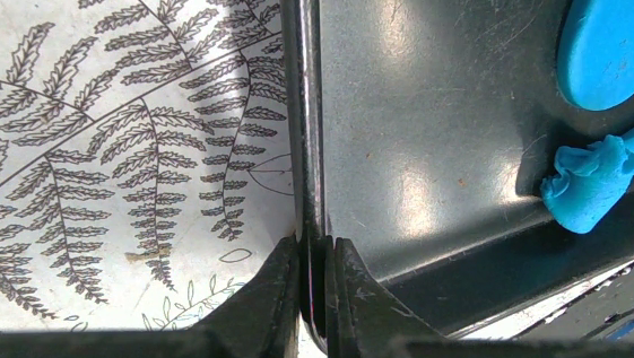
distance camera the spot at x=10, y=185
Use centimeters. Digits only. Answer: 10.7
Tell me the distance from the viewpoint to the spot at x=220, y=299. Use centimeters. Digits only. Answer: 14.9
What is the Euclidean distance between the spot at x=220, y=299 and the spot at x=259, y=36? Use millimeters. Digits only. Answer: 80
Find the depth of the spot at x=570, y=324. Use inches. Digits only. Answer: 10.3
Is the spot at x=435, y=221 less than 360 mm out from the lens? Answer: Yes.
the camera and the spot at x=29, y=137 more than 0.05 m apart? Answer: Yes.
